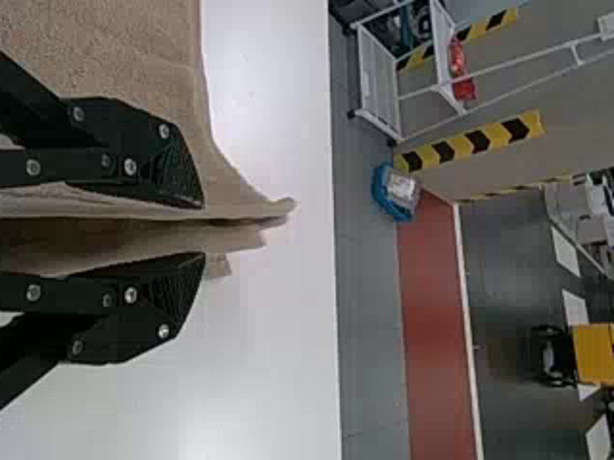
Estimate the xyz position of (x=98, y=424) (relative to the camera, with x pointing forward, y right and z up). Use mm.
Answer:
(277, -131, -124)

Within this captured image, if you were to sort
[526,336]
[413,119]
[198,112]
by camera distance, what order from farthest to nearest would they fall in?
[526,336] → [413,119] → [198,112]

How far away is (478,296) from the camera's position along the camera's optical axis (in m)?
3.033

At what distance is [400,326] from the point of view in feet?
6.867

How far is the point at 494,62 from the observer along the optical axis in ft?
6.762

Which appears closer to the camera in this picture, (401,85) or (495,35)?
(495,35)

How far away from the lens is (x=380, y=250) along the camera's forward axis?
2089mm

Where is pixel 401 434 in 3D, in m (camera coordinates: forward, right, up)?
(1.933, 0.451, -0.968)

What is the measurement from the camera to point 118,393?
0.948ft

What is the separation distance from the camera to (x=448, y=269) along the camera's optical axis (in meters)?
2.684

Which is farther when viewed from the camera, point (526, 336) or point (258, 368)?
point (526, 336)

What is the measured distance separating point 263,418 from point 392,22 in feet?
9.179

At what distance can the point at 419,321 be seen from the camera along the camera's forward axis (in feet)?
7.413

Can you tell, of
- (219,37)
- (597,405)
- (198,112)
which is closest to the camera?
(198,112)

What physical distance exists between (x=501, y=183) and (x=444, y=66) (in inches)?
38.01

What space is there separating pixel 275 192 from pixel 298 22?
0.239 metres

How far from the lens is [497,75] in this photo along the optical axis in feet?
6.588

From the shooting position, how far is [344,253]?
6.077 ft

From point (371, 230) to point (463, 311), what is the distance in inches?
45.87

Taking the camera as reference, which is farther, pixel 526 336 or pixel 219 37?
pixel 526 336

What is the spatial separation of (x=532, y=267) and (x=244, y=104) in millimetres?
4914

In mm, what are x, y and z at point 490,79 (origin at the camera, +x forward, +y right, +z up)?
(2037, 935, 770)

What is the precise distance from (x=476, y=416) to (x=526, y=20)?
2358mm
